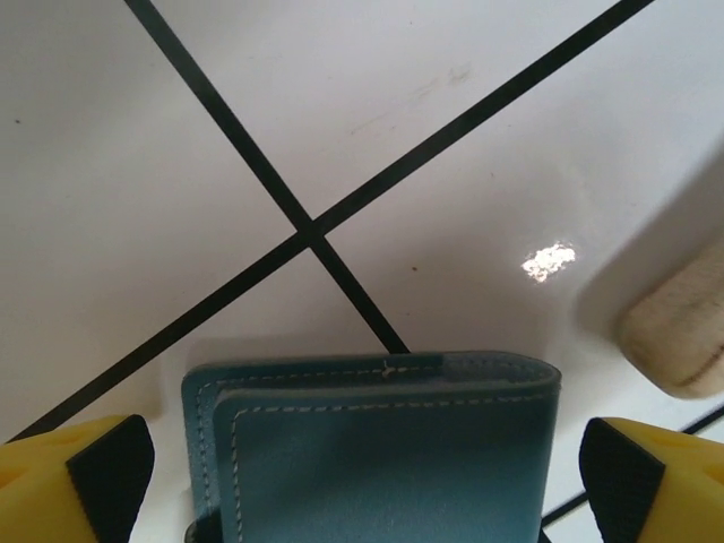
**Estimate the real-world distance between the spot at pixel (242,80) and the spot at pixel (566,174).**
7.0 cm

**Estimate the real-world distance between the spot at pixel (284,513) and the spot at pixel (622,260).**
9.3 cm

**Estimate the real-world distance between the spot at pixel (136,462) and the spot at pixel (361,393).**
4.8 cm

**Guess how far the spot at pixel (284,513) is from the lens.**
9.3 cm

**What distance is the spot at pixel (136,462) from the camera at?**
9.0 cm

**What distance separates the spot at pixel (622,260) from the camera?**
10.1 cm

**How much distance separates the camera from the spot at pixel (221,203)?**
9.2 cm

